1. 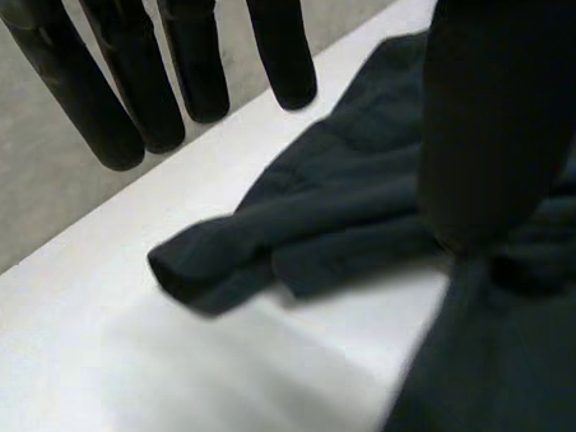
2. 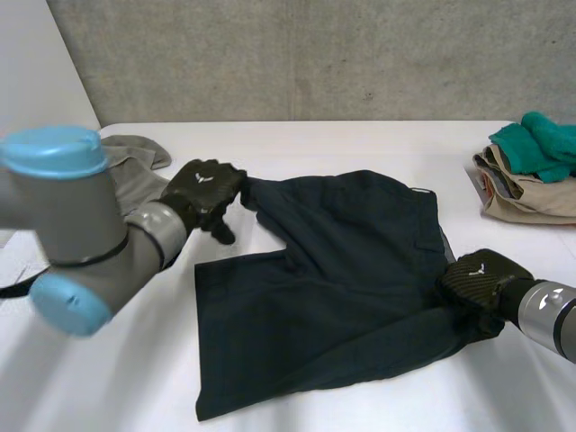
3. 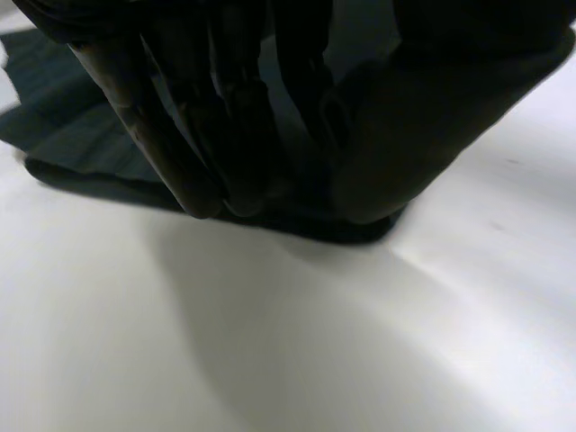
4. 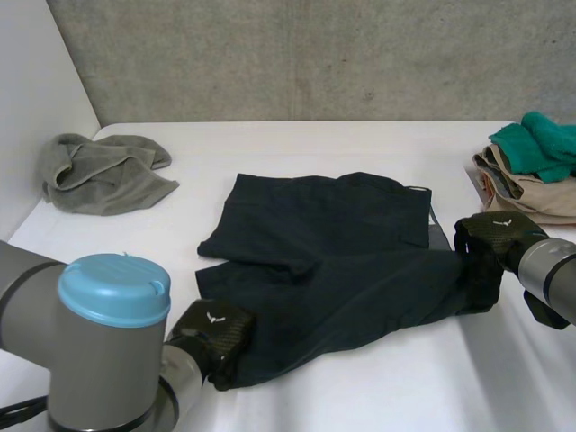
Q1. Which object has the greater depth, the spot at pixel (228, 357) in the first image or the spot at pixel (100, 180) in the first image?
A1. the spot at pixel (100, 180) in the first image

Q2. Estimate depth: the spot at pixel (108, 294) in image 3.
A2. 19.7 centimeters

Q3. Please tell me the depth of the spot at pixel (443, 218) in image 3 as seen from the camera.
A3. 18.9 centimeters

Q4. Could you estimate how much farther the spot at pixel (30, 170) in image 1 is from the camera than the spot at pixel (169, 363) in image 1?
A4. 28.4 centimeters

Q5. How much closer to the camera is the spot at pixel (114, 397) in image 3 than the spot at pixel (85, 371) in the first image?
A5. 16.4 centimeters

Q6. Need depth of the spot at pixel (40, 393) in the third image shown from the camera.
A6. 17.3 centimeters

